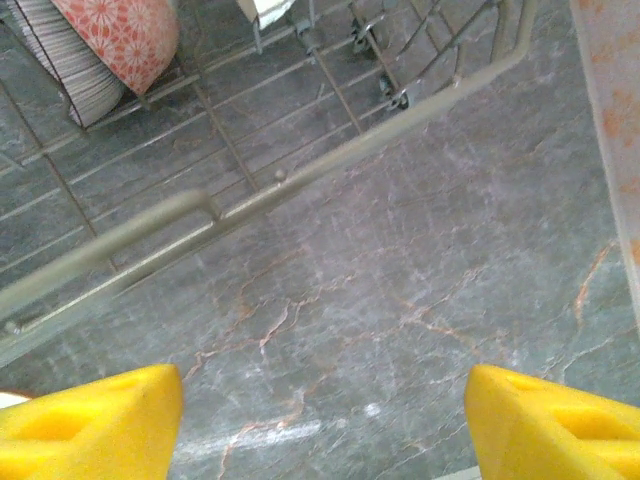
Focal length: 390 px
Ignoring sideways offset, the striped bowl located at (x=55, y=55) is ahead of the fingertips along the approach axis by 13.9 cm.
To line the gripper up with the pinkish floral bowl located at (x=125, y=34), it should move 9.9 cm left and 7.9 cm up.
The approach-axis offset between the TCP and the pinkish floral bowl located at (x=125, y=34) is 14.9 cm.
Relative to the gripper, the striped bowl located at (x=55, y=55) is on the left.
